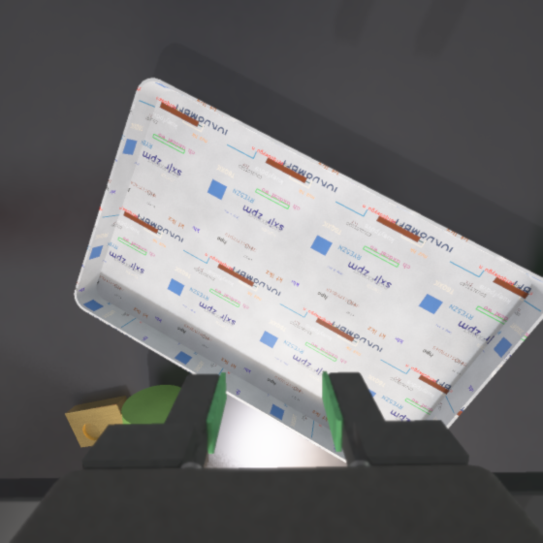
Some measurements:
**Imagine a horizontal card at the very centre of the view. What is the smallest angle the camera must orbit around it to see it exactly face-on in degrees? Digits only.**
19

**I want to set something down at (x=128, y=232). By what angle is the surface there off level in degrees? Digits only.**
0

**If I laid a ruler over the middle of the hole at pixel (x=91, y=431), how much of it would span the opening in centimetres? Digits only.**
2

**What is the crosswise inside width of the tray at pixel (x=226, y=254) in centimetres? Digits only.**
18

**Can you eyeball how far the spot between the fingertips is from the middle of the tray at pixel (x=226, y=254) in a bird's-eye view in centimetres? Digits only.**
2

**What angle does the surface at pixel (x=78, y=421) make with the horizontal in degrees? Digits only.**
1

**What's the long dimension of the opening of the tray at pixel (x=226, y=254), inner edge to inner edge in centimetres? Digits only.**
29

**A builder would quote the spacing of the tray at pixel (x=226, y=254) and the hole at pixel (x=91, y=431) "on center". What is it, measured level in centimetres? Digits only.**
24

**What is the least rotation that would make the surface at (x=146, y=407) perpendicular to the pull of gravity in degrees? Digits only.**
90

